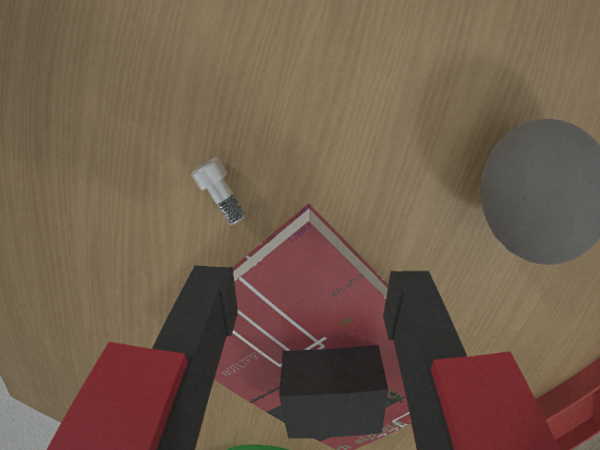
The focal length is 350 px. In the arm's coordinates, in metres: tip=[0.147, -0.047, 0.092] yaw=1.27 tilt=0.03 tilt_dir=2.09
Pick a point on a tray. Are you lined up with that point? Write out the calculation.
Tray: pixel (585, 412)
Spot straight below the gripper: (310, 247)
Error right in the image ≈ 0.323 m
Error up in the image ≈ -0.240 m
Image right, in the arm's axes = (cos(yaw), sin(yaw)) = (cos(1.27), sin(1.27)) = (0.296, 0.955)
Image up, in the arm's axes = (-sin(yaw), cos(yaw)) = (-0.955, 0.296)
Move = error right × image right + error up × image up = 0.323 × (0.296, 0.955) + (-0.240) × (-0.955, 0.296) = (0.325, 0.237) m
Target = tip + move = (0.147, -0.047) + (0.325, 0.237) = (0.472, 0.190) m
Distance to move = √(0.325² + 0.237²) = 0.402 m
Lined up (within 0.02 m)? 0.402 ≥ 0.02, so no
